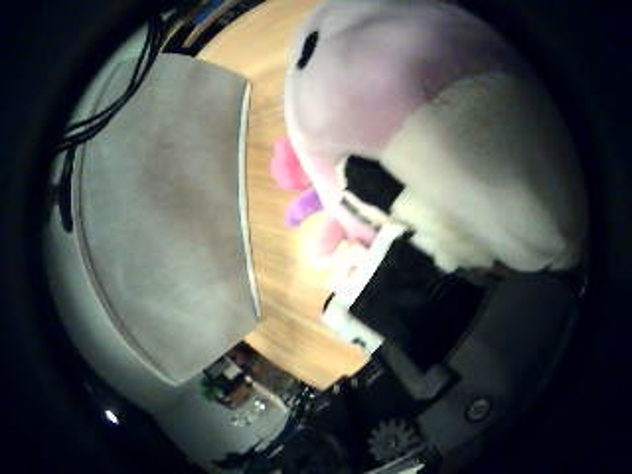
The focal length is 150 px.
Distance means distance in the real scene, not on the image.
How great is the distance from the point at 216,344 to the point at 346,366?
0.162 metres

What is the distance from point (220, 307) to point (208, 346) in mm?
55

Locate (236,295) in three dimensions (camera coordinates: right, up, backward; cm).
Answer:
(-9.0, -7.2, -15.3)

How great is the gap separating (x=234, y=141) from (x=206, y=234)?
90 mm

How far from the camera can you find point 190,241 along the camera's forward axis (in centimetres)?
10.1

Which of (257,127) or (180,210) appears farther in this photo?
(257,127)

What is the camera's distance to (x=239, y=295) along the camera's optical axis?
0.158 meters

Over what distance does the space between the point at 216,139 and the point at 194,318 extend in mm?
168

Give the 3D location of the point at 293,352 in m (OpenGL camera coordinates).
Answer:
(-0.033, -0.189, -0.193)

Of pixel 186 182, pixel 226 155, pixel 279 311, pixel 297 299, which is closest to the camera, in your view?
pixel 186 182

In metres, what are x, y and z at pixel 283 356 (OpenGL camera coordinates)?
(-0.056, -0.225, -0.217)

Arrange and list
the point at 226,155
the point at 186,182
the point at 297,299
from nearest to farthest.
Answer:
the point at 186,182 → the point at 226,155 → the point at 297,299

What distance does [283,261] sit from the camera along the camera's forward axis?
142 millimetres

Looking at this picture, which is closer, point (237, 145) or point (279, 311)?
point (237, 145)

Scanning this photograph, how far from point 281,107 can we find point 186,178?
0.313 ft

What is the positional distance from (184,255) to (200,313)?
0.205 feet

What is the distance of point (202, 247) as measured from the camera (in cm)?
11.2

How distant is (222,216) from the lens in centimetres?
12.5

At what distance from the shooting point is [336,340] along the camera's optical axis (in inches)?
5.45

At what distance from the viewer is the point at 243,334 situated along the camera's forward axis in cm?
16.9

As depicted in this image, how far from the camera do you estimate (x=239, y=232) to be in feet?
0.484

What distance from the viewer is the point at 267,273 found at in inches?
6.31

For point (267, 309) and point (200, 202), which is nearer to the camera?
point (200, 202)
